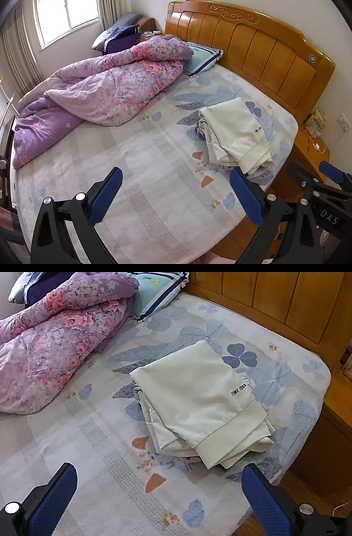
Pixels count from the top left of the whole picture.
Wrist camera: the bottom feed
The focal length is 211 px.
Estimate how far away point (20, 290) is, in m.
1.699
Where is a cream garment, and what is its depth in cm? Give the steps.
Location: (201, 400)
Edges: (176, 350), (228, 469)
Span in pixels = sqrt((228 - 176)^2 + (469 - 350)^2) = 130 px
Actual span: about 35.3 cm
Distance from the camera = focal length * actual span / span in pixels = 211 * 35.3 / 130 = 57.3 cm
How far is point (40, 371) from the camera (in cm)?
72.0
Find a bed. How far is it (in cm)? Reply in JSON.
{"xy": [97, 525], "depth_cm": 48.8}
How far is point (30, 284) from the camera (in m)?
1.565
